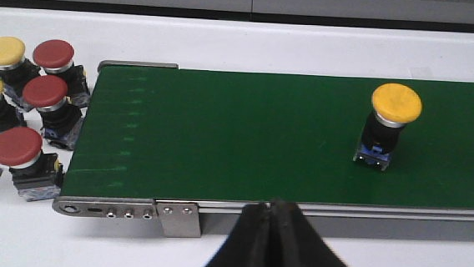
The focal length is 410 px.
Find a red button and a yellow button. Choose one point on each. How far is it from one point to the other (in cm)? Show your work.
Red button: at (21, 143), depth ≈ 34.6 cm
Yellow button: at (395, 101), depth ≈ 31.2 cm
Gap across the image ≈ 30.6 cm
Depth gap = 34.6 − 31.2 = 3.4 cm
Distance = √(gap across the image² + depth gap²) = √(30.6² + 3.4²) = 30.8 cm
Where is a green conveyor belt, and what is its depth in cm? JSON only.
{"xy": [169, 133], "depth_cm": 37.0}
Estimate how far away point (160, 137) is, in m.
0.37
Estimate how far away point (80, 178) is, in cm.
33.7
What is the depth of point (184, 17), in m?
0.57
